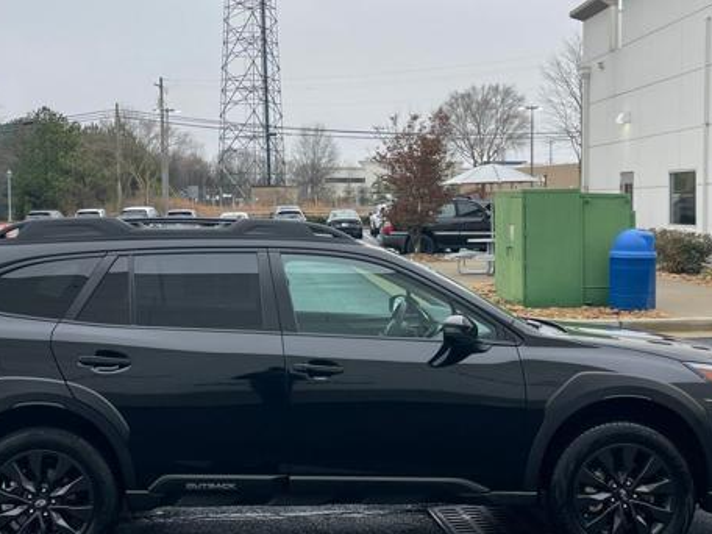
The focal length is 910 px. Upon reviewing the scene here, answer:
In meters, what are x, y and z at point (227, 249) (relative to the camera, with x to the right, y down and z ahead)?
(-0.66, -0.09, 4.59)

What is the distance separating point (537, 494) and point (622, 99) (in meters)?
24.5

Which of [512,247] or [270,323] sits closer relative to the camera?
[270,323]

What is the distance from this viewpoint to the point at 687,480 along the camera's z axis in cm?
457

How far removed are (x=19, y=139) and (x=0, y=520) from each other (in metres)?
63.8

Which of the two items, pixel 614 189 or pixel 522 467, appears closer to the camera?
pixel 522 467

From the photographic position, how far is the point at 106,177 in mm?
64301

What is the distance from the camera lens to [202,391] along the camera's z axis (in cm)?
431

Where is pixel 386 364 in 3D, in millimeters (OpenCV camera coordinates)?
(145, 470, 4396)

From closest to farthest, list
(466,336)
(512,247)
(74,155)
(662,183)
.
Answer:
(466,336) → (512,247) → (662,183) → (74,155)

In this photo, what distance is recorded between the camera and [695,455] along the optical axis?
470cm

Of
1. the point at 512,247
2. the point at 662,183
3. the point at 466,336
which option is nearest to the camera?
the point at 466,336

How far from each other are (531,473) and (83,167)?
61239 mm

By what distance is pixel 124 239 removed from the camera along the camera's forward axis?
4588 mm

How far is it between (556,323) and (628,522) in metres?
1.20

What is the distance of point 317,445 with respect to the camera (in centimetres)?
437

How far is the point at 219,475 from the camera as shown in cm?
436

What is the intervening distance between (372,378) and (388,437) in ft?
0.97

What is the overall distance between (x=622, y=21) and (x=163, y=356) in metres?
25.7

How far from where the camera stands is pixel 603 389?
14.7 ft

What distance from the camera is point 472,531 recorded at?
17.0ft

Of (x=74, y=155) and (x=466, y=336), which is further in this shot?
(x=74, y=155)

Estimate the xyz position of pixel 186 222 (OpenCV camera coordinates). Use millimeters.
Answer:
(-945, -248, 5014)
